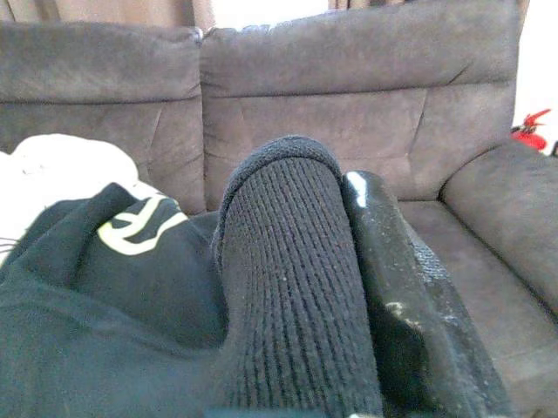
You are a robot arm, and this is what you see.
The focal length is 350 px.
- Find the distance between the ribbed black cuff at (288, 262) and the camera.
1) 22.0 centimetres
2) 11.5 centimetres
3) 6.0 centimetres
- 3
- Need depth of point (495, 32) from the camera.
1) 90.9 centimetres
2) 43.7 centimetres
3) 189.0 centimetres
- 1
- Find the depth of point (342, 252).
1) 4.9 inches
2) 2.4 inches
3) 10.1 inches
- 2
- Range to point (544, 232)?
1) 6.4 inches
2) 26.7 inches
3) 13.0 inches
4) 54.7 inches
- 2
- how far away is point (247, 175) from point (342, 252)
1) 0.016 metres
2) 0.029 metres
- 2
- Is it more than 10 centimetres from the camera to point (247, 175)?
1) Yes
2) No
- 2
